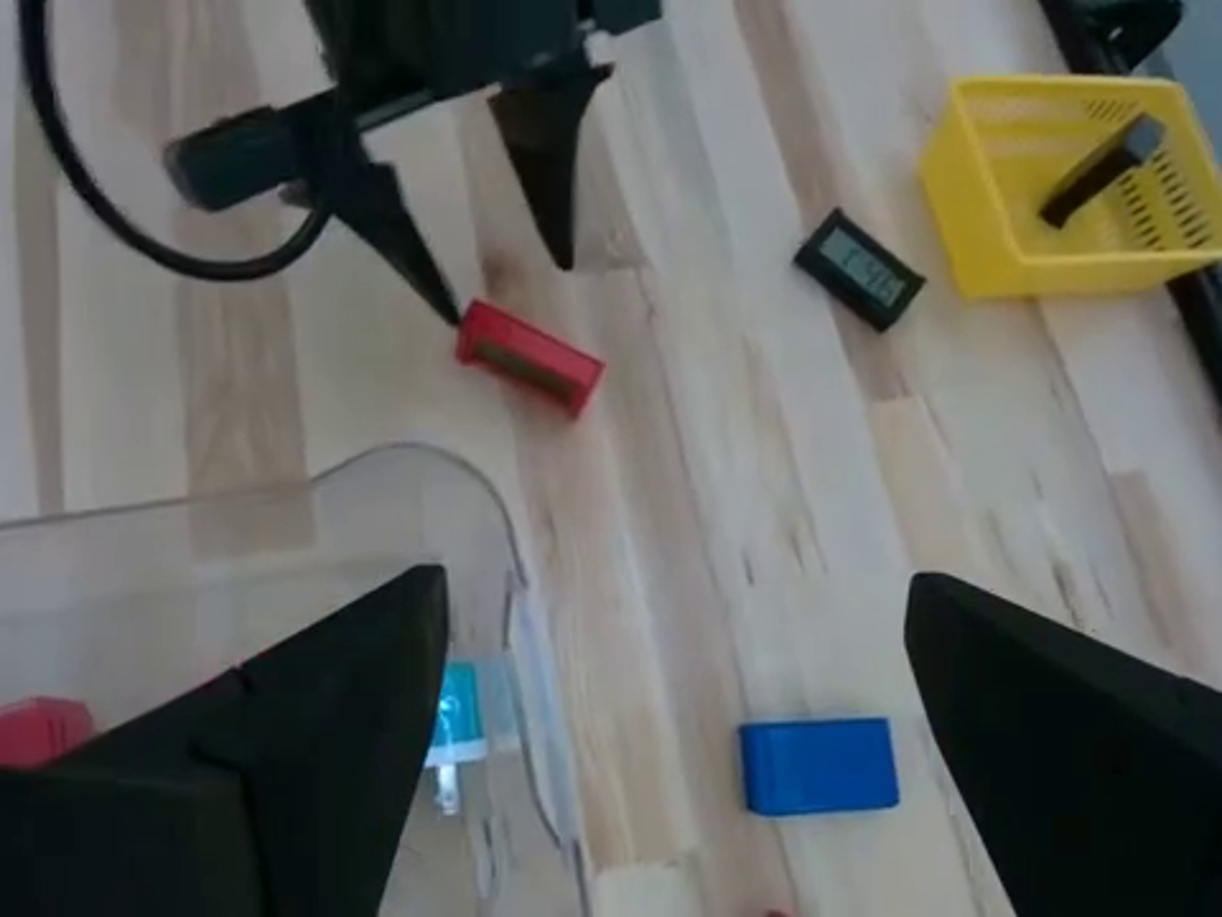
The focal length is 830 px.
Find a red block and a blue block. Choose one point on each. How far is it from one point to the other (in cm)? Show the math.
Red block: at (505, 345), depth: about 34.6 cm
Blue block: at (821, 767), depth: about 33.3 cm
Difference across the image: about 21.6 cm
Depth difference = 34.6 - 33.3 = 1.3 cm
Straight-line distance = sqrt(difference across the image^2 + depth difference^2) = sqrt(21.6^2 + 1.3^2) = 21.6 cm
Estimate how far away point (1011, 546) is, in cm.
40.7
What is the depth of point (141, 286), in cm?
35.4
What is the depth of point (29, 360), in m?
0.334
